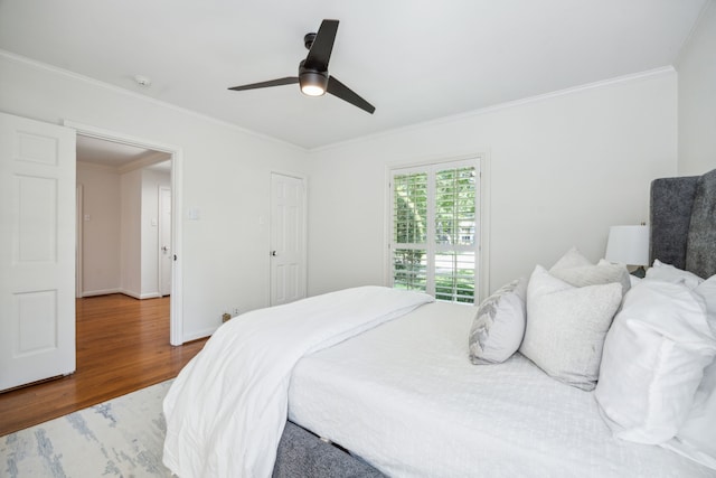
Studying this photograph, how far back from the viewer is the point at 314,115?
350cm

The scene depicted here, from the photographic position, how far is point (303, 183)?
186 inches

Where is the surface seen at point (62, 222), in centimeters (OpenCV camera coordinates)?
(-236, -13, 254)

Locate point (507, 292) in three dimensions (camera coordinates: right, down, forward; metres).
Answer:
(0.65, 0.23, 1.38)

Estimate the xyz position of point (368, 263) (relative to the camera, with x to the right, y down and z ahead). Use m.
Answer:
(0.14, 0.32, 4.15)

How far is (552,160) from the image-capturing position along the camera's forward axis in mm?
2955

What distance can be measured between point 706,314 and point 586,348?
1.01 ft

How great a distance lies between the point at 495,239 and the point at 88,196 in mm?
6795

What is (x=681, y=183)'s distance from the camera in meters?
1.81

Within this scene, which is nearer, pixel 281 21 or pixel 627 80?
pixel 281 21

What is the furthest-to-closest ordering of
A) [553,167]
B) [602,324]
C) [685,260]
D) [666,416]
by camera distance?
[553,167] → [685,260] → [602,324] → [666,416]

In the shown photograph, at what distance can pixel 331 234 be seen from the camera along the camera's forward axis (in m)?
4.54

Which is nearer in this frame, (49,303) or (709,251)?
(709,251)

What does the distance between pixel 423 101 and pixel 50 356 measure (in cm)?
385

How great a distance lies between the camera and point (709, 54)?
1852mm

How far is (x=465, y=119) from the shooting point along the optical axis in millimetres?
3414

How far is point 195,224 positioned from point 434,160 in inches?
108

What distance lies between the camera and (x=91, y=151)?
497cm

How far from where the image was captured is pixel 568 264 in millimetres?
1629

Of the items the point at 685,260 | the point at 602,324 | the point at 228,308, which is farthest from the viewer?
the point at 228,308

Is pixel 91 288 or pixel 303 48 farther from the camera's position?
pixel 91 288

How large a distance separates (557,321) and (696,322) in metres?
0.36

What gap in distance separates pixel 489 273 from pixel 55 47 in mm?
4013
